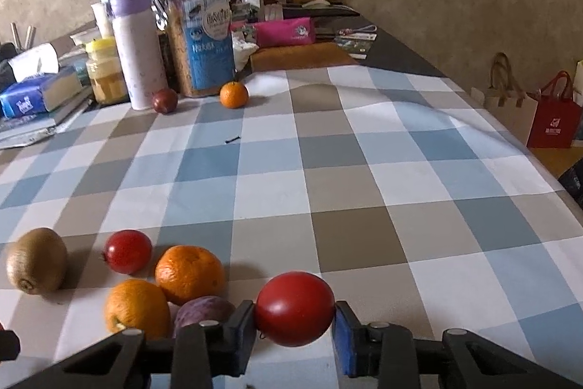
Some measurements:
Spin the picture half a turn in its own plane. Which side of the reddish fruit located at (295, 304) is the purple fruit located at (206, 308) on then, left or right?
right
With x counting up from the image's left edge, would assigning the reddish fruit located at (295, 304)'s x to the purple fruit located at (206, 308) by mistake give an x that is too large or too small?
too large
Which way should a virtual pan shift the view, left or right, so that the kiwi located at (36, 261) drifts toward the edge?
right
